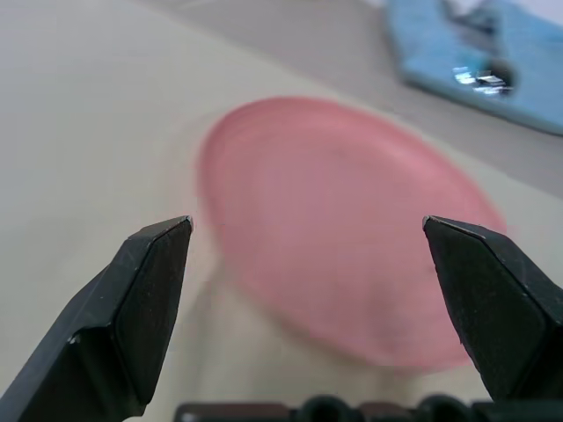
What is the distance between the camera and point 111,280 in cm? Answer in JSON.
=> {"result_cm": 6.7}
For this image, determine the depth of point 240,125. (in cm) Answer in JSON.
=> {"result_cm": 23.9}
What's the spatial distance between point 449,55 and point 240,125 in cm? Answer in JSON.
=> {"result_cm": 30.9}
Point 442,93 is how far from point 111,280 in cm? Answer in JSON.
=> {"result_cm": 41.3}
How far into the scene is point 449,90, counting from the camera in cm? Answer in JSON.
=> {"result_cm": 38.1}
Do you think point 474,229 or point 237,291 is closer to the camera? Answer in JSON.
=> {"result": "point 474,229"}
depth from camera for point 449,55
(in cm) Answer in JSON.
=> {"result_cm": 40.8}
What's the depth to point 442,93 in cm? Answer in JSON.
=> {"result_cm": 38.8}
